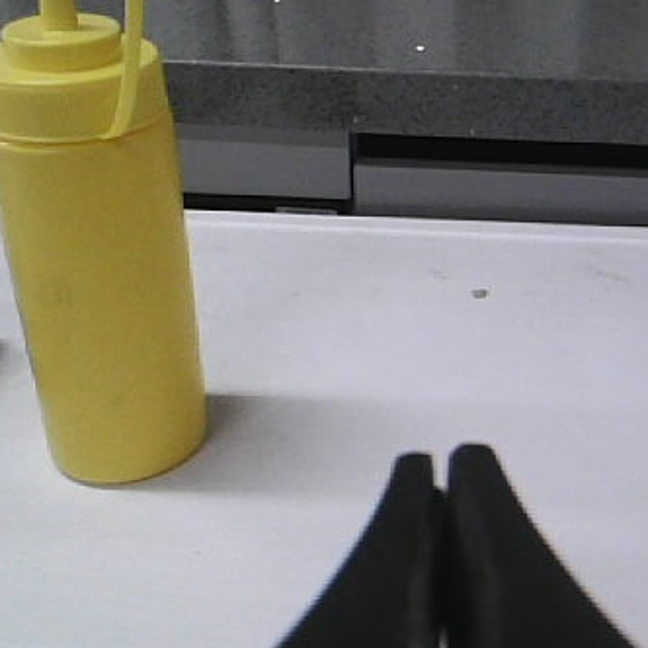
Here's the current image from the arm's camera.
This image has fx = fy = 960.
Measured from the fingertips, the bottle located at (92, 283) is 24.8 cm away.
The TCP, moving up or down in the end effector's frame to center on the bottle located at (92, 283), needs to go 5.3 cm down.
